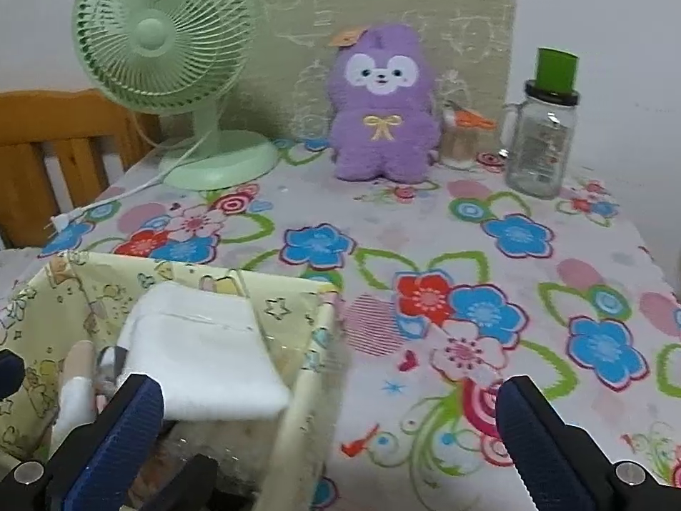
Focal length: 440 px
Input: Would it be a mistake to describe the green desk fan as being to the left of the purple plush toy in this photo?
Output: no
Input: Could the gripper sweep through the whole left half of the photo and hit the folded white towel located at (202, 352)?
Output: yes
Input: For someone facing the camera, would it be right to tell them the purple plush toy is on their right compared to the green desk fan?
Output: no
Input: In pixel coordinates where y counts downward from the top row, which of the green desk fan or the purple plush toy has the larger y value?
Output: the purple plush toy
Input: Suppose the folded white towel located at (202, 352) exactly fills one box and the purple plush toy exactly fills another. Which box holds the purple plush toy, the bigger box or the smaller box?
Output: the bigger box
